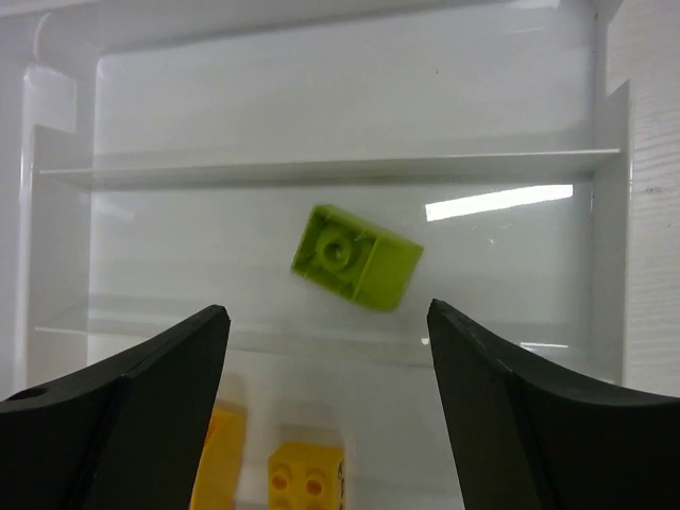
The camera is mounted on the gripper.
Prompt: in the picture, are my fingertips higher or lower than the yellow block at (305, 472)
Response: higher

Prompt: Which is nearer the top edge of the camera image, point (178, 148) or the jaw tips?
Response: point (178, 148)

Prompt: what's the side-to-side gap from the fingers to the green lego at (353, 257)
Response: right 1.0cm

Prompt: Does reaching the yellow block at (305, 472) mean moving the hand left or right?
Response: left

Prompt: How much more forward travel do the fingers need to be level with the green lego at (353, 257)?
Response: roughly 3.3cm

